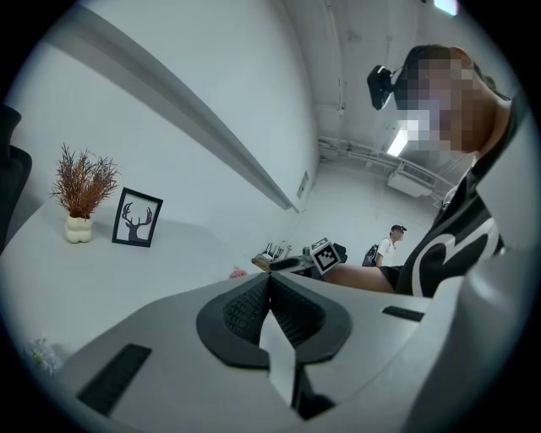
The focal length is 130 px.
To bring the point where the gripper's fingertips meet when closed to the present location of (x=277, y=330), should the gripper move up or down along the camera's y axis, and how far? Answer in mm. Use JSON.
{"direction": "down", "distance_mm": 298}

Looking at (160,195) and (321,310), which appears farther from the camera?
(160,195)

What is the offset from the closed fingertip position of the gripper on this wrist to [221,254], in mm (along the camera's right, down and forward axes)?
(-284, 186, 594)

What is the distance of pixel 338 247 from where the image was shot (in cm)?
252.8

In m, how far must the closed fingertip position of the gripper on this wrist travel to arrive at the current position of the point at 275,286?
0.016

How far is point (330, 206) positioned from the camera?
286.8 centimetres

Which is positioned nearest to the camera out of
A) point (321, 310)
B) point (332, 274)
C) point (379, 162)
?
point (321, 310)

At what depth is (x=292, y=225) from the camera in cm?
299.2

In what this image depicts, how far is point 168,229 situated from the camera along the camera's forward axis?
2.074 ft

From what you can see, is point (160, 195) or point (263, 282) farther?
point (160, 195)

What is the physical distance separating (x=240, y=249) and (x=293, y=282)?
1.672 m

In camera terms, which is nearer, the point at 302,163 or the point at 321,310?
the point at 321,310

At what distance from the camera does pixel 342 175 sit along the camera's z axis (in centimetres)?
289.8

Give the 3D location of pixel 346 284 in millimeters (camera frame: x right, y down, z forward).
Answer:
(217, 200, 298)

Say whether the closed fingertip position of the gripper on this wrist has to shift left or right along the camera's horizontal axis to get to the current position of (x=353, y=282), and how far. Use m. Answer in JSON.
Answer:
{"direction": "right", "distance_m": 0.231}

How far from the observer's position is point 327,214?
285.9cm

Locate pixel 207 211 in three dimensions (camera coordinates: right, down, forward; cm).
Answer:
(-51.4, -2.0, 100.8)

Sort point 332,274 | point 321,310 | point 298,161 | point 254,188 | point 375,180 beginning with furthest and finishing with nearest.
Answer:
point 375,180 > point 298,161 > point 254,188 > point 332,274 > point 321,310

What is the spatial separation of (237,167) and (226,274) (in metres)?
0.939

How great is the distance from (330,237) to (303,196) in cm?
112.6

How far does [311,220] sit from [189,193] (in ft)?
8.801

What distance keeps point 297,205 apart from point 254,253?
1.333m

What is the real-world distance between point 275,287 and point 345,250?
2989 millimetres

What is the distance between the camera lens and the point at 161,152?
555 mm

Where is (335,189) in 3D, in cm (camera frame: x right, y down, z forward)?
(163.4, -58.3, 290.5)

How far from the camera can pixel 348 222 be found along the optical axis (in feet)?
8.672

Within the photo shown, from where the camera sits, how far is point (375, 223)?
241.1cm
